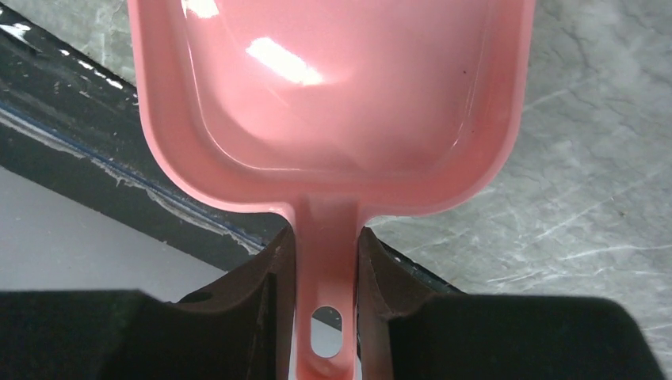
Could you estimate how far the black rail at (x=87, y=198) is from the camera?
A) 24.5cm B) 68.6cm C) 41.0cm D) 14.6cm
A) 24.5cm

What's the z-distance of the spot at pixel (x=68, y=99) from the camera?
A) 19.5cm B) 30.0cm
A) 19.5cm

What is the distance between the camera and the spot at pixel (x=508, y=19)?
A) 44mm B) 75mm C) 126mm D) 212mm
C) 126mm

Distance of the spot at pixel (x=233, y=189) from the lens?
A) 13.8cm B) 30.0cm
A) 13.8cm

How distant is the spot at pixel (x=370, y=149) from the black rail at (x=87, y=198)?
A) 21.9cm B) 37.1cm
A) 21.9cm

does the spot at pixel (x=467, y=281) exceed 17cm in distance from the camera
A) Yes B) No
A) Yes

